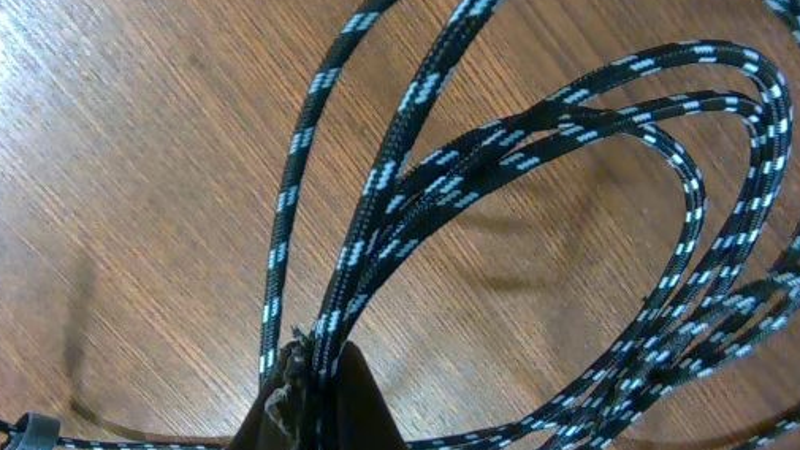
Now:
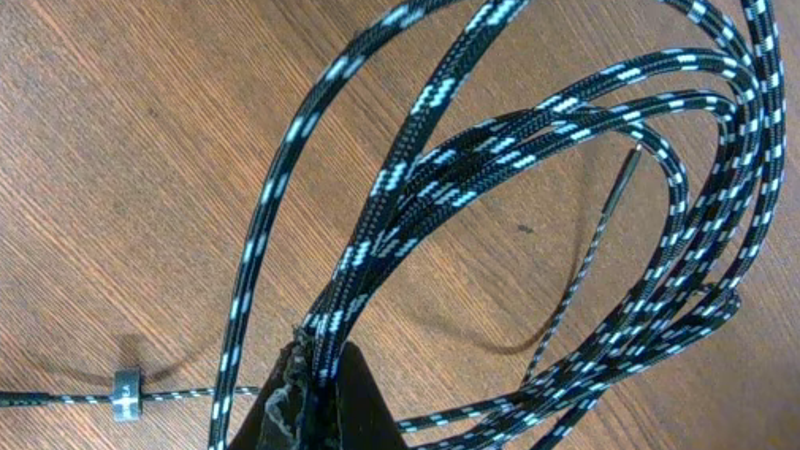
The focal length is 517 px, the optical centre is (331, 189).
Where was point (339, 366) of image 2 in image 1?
on the gripper
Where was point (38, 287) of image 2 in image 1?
[65, 299]
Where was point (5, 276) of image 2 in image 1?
[27, 282]
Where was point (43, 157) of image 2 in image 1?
[56, 130]
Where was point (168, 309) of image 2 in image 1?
[225, 344]
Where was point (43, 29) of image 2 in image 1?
out of view
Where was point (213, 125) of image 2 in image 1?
[287, 82]
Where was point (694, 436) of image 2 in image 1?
out of view
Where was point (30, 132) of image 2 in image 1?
[38, 94]
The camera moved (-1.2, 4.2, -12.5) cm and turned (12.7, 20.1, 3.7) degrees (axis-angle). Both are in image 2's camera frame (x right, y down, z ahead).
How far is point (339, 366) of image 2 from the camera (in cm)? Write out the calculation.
In image 1: it moves with the camera, so can't triangulate
Estimated depth ~ 8.2 cm
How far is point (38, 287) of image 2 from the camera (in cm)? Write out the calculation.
In image 1: (65, 299)
Lens distortion: small
With the camera's turn undone = (65, 299) rotated by (-12.7, -20.1, -3.7) degrees = (-262, 522)
Parallax in x = -262 - 38 = -300 px
Pixels from centre = -262 - 331 = -593 px
Depth = (focal length * move right - pixels from centre * move ahead) / parallax = (517 * (-1.2) - (-593) * (-12.5)) / (-300) = (-620.4 - 7412.5) / (-300) = -8032.9 / (-300) = 26.8 cm
